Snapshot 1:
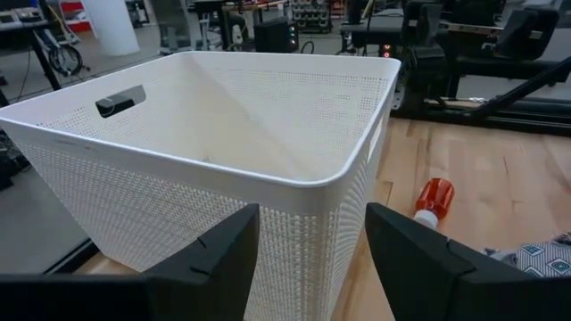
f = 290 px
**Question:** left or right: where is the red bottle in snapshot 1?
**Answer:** right

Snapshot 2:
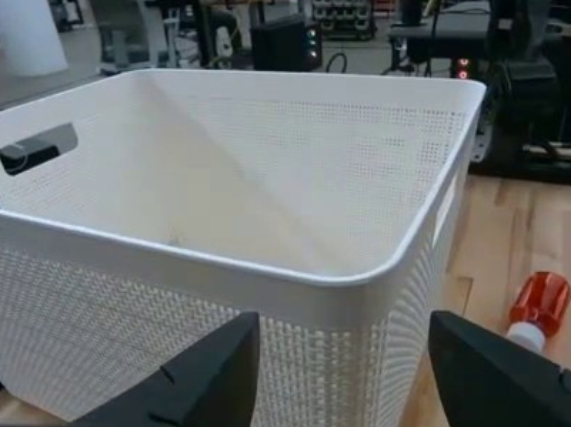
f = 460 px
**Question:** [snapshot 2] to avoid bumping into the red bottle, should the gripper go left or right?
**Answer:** left

